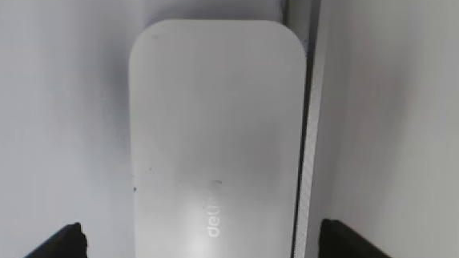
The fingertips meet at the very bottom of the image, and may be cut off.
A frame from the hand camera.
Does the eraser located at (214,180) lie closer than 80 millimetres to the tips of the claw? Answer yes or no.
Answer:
yes
